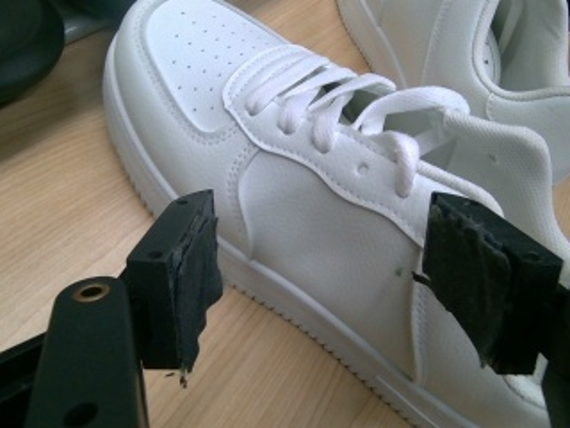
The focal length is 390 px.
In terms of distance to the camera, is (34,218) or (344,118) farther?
(34,218)

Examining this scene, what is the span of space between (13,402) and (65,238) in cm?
12.4

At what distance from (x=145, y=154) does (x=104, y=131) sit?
1.87 inches

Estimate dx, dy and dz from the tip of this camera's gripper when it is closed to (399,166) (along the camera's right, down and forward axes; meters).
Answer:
(0.027, -0.017, 0.011)

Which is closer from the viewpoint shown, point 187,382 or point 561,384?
point 561,384

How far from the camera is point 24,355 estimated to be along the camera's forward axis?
65 mm

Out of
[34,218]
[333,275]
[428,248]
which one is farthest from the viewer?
[34,218]

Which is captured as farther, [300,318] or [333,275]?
[300,318]

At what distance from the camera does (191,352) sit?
0.080 metres

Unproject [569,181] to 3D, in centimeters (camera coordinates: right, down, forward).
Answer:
(23.3, -2.7, 31.5)

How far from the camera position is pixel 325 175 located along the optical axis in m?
0.138

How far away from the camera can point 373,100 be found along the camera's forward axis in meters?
0.154

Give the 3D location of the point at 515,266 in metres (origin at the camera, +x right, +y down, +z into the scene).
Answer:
(0.043, 0.010, 0.071)

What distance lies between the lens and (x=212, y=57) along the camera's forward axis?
16.5cm

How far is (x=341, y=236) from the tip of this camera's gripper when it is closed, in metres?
0.031

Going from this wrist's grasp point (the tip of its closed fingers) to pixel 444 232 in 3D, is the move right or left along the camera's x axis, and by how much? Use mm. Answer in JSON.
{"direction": "right", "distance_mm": 29}

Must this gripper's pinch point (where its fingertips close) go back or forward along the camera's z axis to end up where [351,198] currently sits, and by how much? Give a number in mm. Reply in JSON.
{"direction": "forward", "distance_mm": 22}

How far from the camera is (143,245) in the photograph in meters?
0.077

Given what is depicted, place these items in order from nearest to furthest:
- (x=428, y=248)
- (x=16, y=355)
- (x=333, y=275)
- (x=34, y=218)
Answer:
(x=16, y=355) → (x=428, y=248) → (x=333, y=275) → (x=34, y=218)

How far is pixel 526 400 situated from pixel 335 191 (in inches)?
3.46

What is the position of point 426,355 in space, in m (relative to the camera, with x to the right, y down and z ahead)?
(0.051, 0.051, 0.140)

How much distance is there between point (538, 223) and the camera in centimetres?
13.8

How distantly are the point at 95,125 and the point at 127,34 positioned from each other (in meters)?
0.054

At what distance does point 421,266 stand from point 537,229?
0.189 feet

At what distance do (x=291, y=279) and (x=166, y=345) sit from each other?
8.9 cm

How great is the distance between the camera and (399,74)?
0.268 meters

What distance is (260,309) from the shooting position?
0.185 metres
